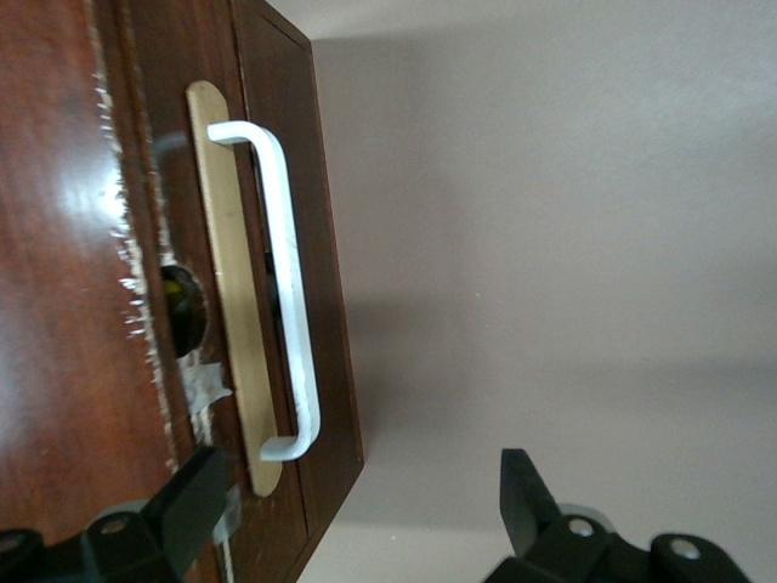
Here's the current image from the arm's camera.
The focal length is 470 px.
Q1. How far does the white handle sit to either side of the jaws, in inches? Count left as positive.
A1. 2.5

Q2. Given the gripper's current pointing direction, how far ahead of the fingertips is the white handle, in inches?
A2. 2.6

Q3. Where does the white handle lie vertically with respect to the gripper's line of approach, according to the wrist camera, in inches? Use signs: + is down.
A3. -5.2

